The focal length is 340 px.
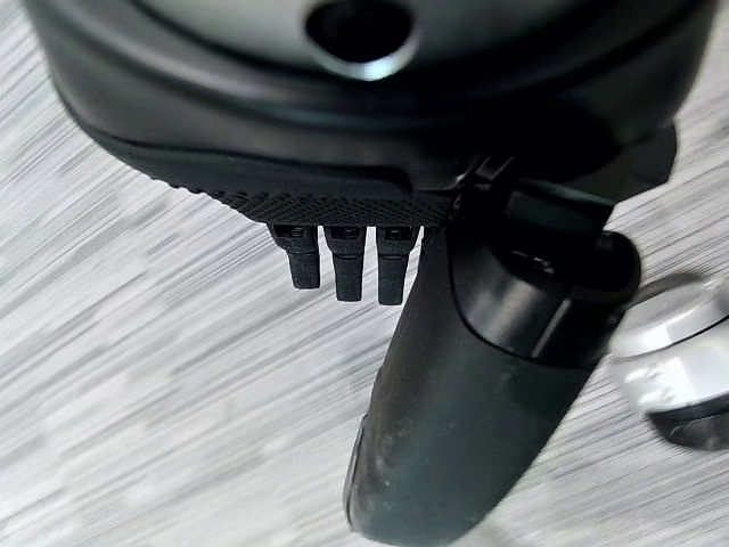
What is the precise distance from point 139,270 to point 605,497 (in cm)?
91.8

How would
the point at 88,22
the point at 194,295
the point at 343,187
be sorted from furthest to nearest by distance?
the point at 194,295
the point at 343,187
the point at 88,22

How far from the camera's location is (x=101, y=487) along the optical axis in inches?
28.88

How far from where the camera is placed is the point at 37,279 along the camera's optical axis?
28.51 inches

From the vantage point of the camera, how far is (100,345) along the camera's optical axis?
0.708m

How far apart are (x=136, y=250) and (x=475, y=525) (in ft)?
2.539

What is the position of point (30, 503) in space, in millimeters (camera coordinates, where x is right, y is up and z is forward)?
(-800, -498, 773)

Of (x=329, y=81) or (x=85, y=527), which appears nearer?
(x=329, y=81)

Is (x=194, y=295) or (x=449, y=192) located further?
(x=194, y=295)

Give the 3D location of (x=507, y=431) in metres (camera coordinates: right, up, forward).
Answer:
(0.027, -0.031, 0.073)

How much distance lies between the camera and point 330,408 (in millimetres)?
628

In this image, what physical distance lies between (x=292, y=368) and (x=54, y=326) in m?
0.532

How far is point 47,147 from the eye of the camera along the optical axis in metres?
0.693

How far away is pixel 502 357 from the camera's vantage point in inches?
2.51

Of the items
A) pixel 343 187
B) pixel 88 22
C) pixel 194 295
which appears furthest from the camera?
pixel 194 295

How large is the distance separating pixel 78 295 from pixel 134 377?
0.206 metres

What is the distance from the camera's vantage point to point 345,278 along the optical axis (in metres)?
0.175

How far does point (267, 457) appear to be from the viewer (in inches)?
25.92

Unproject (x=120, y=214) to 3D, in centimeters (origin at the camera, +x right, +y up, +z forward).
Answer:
(-50.6, 13.7, 67.8)

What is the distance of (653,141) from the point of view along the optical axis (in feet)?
0.186

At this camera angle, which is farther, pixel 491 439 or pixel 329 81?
pixel 491 439

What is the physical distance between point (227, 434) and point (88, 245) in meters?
0.467

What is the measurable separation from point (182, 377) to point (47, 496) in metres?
0.471
